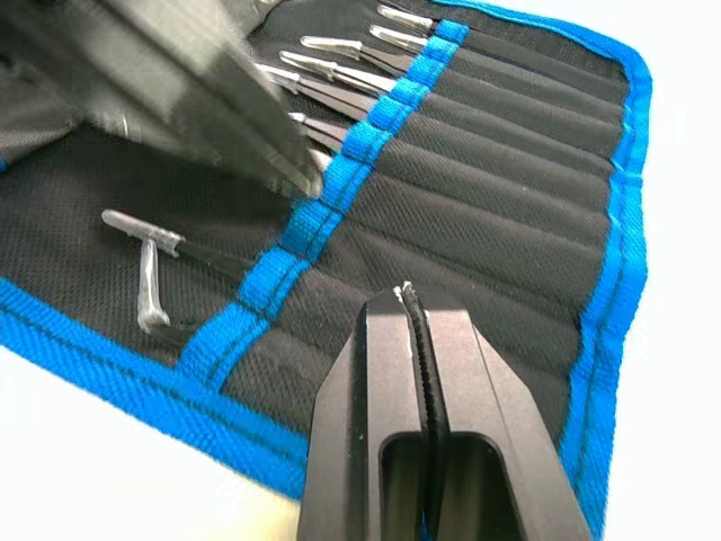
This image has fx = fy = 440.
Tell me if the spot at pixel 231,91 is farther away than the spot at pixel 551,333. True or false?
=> false
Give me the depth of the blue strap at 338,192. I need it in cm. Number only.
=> 12.6
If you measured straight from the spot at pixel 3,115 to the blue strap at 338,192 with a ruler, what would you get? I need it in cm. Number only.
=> 9.6
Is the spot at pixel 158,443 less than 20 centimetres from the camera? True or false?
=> true
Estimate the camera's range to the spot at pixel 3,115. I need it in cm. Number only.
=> 12.0
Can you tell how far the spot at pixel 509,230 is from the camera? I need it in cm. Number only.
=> 12.3
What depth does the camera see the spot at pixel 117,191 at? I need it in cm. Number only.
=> 12.0
